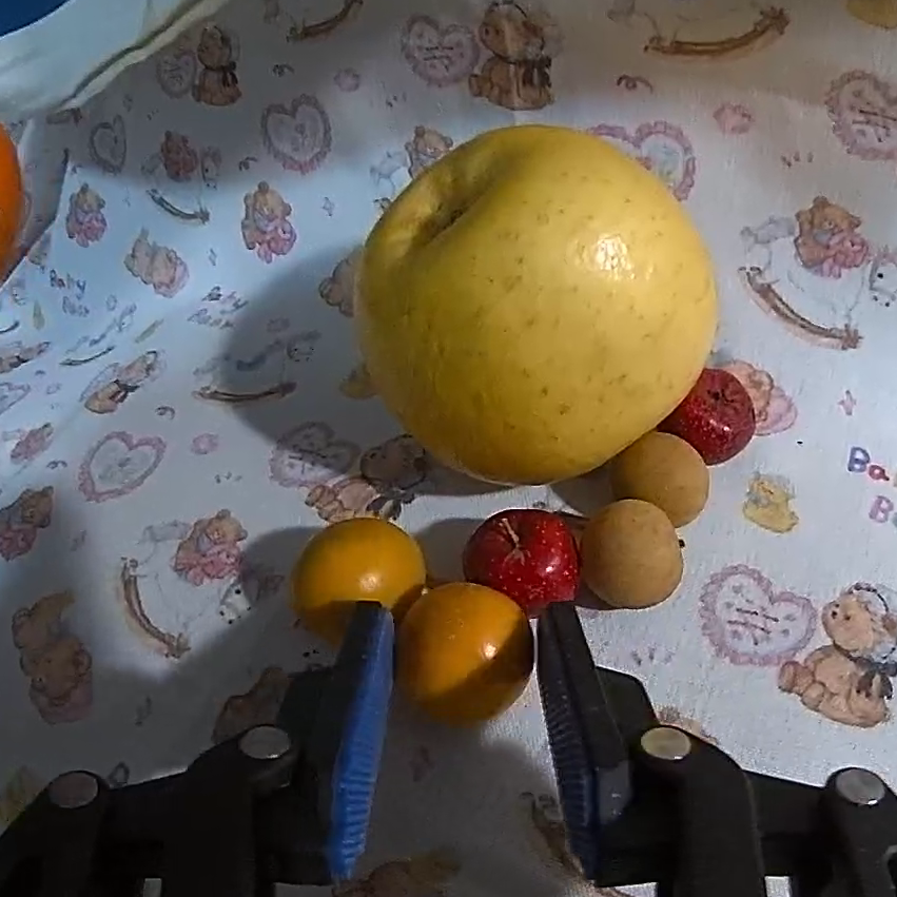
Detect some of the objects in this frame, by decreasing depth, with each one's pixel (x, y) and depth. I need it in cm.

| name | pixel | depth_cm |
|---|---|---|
| dark red fruit | [717, 417] | 15.3 |
| brown longan | [664, 471] | 14.5 |
| dark red fruit | [530, 557] | 13.4 |
| brown longan | [630, 551] | 13.1 |
| yellow pomelo | [534, 303] | 11.3 |

